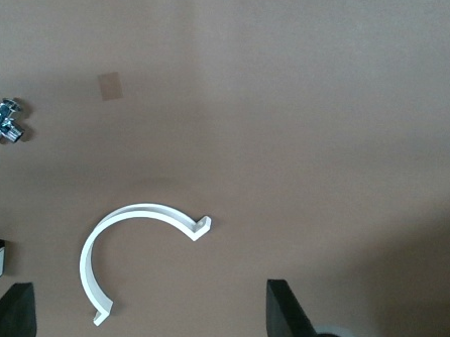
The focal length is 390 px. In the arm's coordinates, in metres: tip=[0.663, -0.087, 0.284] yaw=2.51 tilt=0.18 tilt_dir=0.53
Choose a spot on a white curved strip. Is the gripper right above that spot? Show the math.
White curved strip: pixel (166, 214)
Spot straight below the gripper: (186, 132)
Gap right in the picture ~ -0.023 m
Gap up in the picture ~ -0.096 m
Picture right, in the arm's axes = (cos(yaw), sin(yaw)) = (cos(2.51), sin(2.51)) = (-0.807, 0.590)
Picture up, in the arm's axes = (-sin(yaw), cos(yaw)) = (-0.590, -0.807)
Move = gap right * picture right + gap up * picture up = -0.023 * (-0.807, 0.590) + (-0.096) * (-0.590, -0.807) = (0.075, 0.064) m
Goal = tip + move = (0.663, -0.087) + (0.075, 0.064) = (0.738, -0.023) m
Distance to move = sqrt(0.075**2 + 0.064**2) = 0.099 m
Lined up (within 0.02 m)? 0.099 >= 0.02, so no
